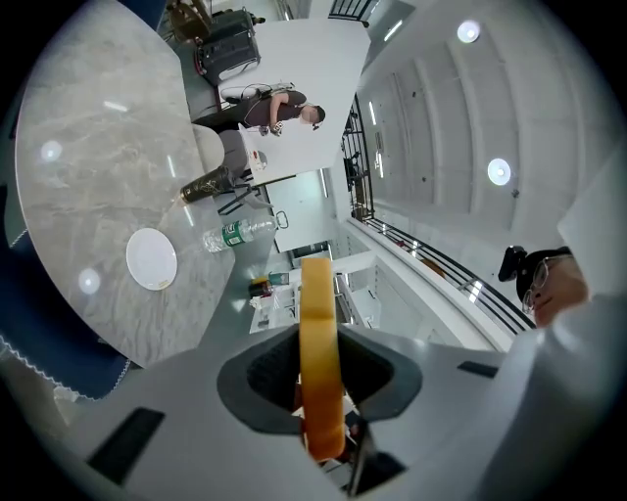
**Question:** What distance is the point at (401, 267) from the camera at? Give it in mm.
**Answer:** 2210 mm

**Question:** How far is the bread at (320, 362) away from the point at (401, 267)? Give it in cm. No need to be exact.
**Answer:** 256 cm

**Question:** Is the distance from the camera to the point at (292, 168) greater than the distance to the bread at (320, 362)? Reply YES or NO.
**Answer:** YES

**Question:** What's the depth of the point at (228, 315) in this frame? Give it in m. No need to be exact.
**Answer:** 1.56 m

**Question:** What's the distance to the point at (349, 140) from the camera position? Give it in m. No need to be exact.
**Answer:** 3.84 m

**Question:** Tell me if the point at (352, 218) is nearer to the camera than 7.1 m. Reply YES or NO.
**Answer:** YES

